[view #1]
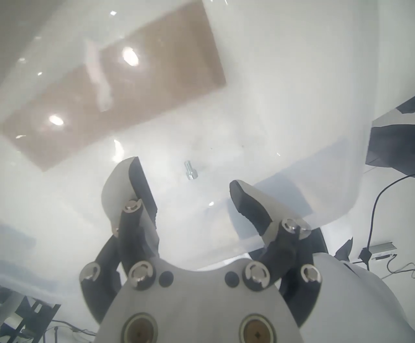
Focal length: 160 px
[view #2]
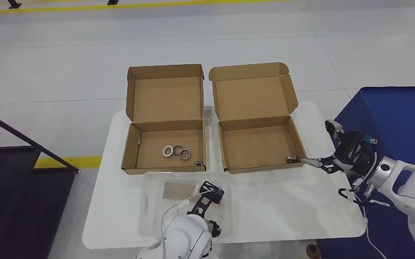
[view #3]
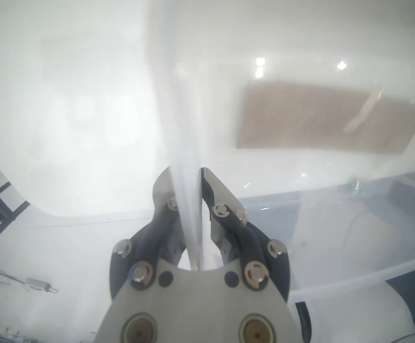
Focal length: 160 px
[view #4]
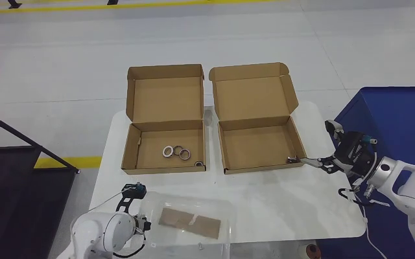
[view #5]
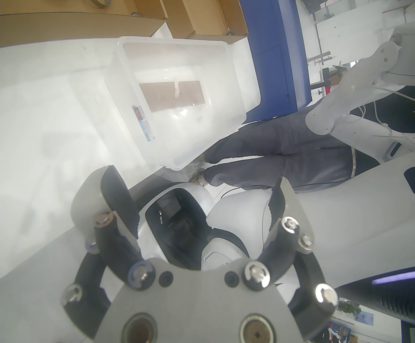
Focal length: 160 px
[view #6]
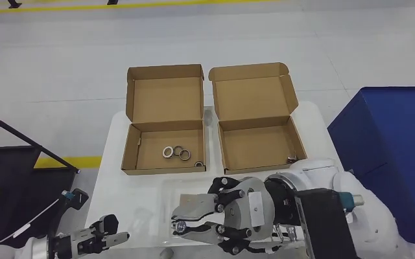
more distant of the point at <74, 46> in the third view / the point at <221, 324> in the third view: the point at <74, 46> in the third view
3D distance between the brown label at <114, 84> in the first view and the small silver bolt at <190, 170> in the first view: 11.7 cm
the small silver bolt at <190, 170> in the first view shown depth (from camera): 18.3 cm
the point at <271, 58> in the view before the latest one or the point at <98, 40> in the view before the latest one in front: the point at <98, 40> in the view before the latest one
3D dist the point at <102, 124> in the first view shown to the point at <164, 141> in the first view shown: 6.9 cm
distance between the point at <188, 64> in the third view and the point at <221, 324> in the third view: 15.1 cm
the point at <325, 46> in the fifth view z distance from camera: 509.1 cm
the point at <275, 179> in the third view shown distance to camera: 17.7 cm
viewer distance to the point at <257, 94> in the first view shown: 14.9 cm
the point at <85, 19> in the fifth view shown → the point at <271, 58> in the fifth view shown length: 78.9 cm
